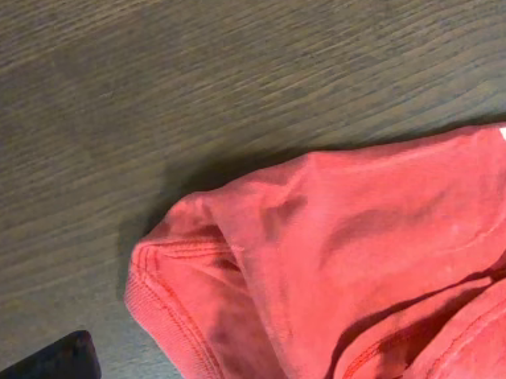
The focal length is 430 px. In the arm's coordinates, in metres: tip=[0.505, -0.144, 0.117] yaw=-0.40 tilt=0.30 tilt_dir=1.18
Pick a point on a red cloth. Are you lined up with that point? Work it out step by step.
Red cloth: pixel (341, 280)
Where the gripper would land: (306, 240)
Error right in the picture ≈ 0.017 m
Error up in the picture ≈ -0.021 m
Picture right, in the arm's axes = (cos(yaw), sin(yaw)) = (cos(-0.40), sin(-0.40)) = (0.921, -0.389)
Picture up, in the arm's axes = (-sin(yaw), cos(yaw)) = (0.389, 0.921)
Move = error right · picture right + error up · picture up = 0.017 · (0.921, -0.389) + (-0.021) · (0.389, 0.921) = (0.007, -0.026) m
New position = tip + move = (0.505, -0.144) + (0.007, -0.026) = (0.512, -0.170) m
Length of the move = √(0.007² + (-0.026)²) = 0.027 m
Lined up (within 0.02 m)? 0.027 ≥ 0.02, so no
